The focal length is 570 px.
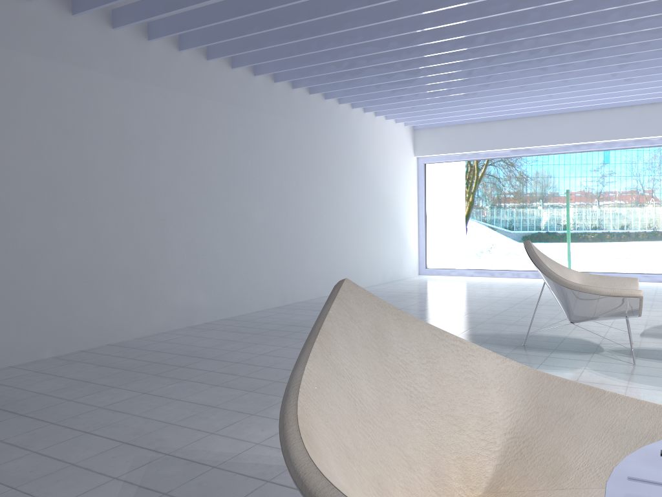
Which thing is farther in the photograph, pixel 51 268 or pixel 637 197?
pixel 637 197

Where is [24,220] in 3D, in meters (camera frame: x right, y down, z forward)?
(-2.08, -0.19, 3.89)

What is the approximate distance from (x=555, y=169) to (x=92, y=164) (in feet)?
27.0

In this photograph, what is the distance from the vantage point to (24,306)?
12.8ft

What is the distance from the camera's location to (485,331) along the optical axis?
4.67m

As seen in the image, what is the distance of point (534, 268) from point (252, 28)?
7513 millimetres

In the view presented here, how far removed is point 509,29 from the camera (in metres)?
4.96

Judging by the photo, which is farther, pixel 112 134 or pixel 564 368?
pixel 112 134

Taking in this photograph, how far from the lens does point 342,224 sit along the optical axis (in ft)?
24.8

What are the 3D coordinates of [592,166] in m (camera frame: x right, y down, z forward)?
(4.48, -1.40, 9.83)

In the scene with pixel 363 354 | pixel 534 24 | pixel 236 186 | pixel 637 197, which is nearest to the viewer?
pixel 363 354

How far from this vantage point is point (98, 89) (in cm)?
438

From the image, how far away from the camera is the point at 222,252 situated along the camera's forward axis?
219 inches

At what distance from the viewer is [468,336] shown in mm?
4506

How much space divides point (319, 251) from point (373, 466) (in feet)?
19.3

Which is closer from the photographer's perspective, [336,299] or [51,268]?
[336,299]

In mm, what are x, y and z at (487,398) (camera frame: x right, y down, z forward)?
(403, 388, 1480)

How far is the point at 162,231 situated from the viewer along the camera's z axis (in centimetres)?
493

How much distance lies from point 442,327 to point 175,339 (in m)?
2.22

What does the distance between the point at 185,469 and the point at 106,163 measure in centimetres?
299

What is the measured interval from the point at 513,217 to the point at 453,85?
4.53 metres

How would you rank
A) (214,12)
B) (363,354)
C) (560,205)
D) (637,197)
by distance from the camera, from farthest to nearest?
(560,205)
(637,197)
(214,12)
(363,354)

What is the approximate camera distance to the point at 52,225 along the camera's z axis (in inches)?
160
